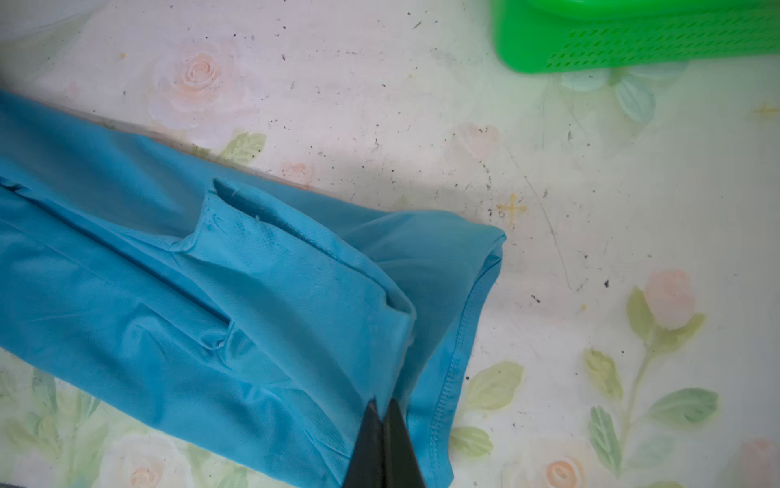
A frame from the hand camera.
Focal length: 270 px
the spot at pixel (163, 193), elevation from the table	17 millimeters
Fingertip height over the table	142 millimeters
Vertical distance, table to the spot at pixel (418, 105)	0 millimeters
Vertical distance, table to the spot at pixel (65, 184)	22 millimeters
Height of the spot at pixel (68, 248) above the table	17 millimeters
